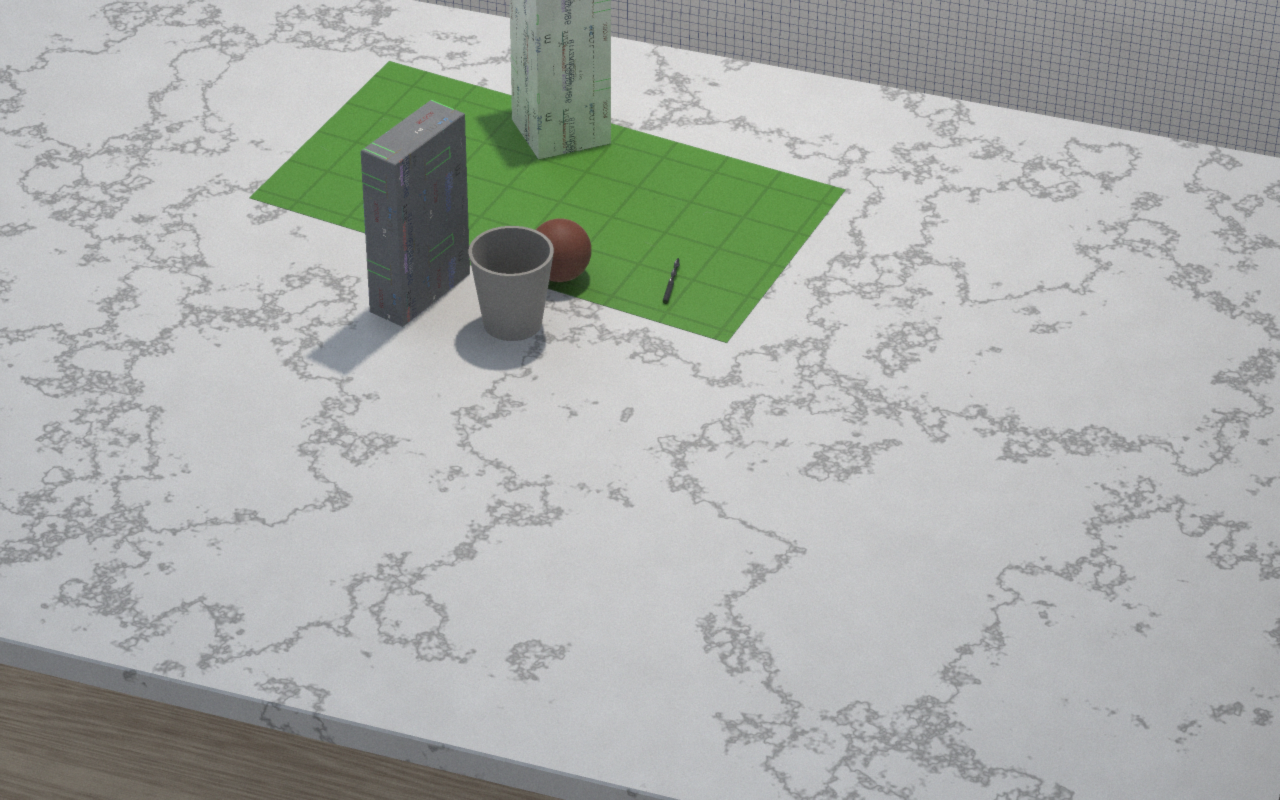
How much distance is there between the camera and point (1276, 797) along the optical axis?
2.430 metres

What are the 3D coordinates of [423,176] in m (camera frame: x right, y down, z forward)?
(-0.186, -0.192, 2.807)

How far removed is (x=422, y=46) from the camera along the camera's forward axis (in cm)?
322.9

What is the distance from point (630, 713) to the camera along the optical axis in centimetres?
249.5

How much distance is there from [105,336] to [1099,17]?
3.494 feet

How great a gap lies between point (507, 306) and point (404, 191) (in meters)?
0.135

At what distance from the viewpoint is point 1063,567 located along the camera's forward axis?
103.52 inches

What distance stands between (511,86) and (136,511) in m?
0.646

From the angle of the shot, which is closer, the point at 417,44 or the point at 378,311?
the point at 378,311

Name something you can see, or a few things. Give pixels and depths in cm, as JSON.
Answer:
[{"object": "box", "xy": [416, 212], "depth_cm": 282.0}]

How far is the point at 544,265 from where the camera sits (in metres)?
2.812

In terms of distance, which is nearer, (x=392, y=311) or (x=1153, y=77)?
(x=392, y=311)

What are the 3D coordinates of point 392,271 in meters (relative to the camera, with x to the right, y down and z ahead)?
(-0.215, -0.112, 2.839)

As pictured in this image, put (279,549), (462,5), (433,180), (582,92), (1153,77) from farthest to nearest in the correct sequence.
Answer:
(462,5), (1153,77), (582,92), (433,180), (279,549)

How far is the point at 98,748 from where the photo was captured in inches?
138.23

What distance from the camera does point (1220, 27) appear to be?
3230 mm

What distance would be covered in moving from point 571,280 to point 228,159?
377 mm

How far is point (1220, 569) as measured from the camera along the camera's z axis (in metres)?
2.629
